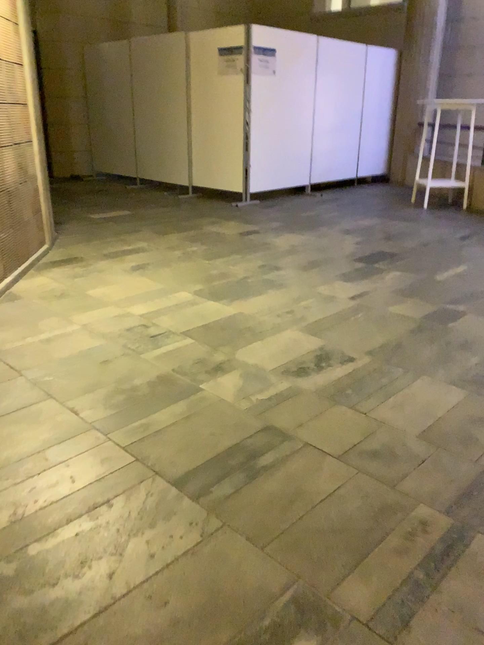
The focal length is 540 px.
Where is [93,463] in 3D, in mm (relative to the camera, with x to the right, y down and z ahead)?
(-466, 468, 1690)

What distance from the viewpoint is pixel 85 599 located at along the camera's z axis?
1.21 meters

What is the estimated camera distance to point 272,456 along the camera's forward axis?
175 cm

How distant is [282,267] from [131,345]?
5.50 feet

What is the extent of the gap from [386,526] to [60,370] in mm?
1486

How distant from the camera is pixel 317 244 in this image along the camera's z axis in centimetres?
462

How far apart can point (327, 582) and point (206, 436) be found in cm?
70

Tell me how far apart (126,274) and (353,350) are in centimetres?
180

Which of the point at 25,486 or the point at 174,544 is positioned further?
the point at 25,486

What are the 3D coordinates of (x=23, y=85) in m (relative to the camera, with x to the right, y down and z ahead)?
(-1.33, -1.41, 3.27)

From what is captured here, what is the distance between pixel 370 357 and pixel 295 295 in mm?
964

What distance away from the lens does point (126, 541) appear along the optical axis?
4.52 feet

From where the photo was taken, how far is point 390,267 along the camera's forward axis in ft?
13.0

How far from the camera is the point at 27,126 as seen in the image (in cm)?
341

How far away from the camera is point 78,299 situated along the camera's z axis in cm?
318

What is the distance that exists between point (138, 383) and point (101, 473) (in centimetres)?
59

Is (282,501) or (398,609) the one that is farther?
(282,501)

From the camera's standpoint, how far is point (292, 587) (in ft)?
4.10

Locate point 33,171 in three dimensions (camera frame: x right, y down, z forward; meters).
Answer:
(-1.38, -0.96, 3.56)

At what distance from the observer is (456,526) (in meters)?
1.44

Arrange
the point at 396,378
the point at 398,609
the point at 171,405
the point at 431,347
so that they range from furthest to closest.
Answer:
the point at 431,347
the point at 396,378
the point at 171,405
the point at 398,609

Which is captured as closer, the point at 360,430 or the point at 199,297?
the point at 360,430

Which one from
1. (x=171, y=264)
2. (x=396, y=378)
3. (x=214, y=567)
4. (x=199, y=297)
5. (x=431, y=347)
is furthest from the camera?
(x=171, y=264)
